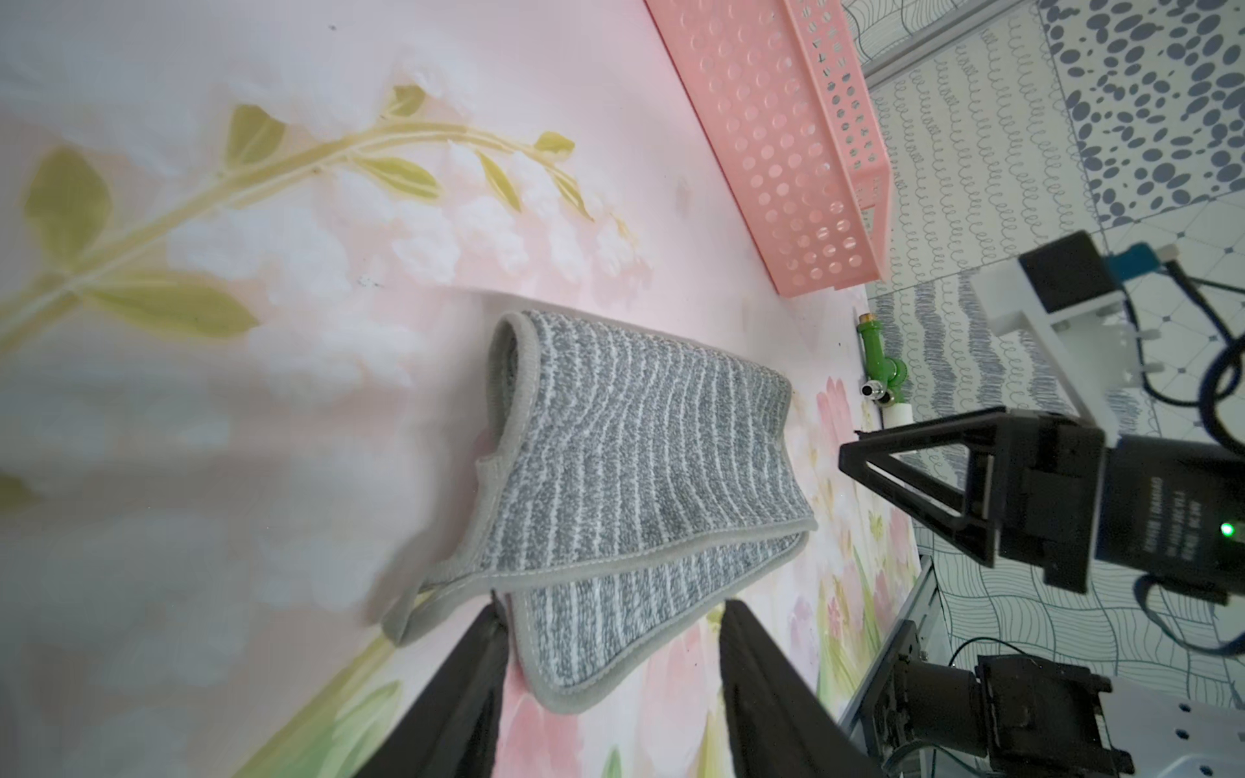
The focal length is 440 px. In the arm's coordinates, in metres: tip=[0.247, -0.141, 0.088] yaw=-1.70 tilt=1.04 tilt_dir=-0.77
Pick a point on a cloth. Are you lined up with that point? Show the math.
Cloth: at (642, 506)
Spot straight below the gripper: (470, 594)
Error right in the image ~ 0.075 m
Error up in the image ~ 0.027 m
Image right, in the arm's axes = (cos(yaw), sin(yaw)) = (cos(-1.70), sin(-1.70)) = (-0.129, -0.992)
Image up, in the arm's axes = (-sin(yaw), cos(yaw)) = (0.992, -0.129)
Move = error right * image right + error up * image up = 0.075 * (-0.129, -0.992) + 0.027 * (0.992, -0.129) = (0.017, -0.078) m
Goal = tip + move = (0.247, -0.141) + (0.017, -0.078) = (0.264, -0.219) m
Length of the move = sqrt(0.017**2 + (-0.078)**2) = 0.080 m
Lined up (within 0.02 m)? 0.080 >= 0.02, so no
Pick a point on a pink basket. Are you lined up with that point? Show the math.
Pink basket: at (767, 66)
Spot straight below the gripper: (470, 594)
Error right in the image ~ 0.162 m
Error up in the image ~ 0.302 m
Image right, in the arm's axes = (cos(yaw), sin(yaw)) = (cos(-1.70), sin(-1.70)) = (-0.129, -0.992)
Image up, in the arm's axes = (-sin(yaw), cos(yaw)) = (0.992, -0.129)
Move = error right * image right + error up * image up = 0.162 * (-0.129, -0.992) + 0.302 * (0.992, -0.129) = (0.279, -0.200) m
Goal = tip + move = (0.247, -0.141) + (0.279, -0.200) = (0.526, -0.341) m
Length of the move = sqrt(0.279**2 + (-0.200)**2) = 0.343 m
Lined up (within 0.02 m)? 0.343 >= 0.02, so no
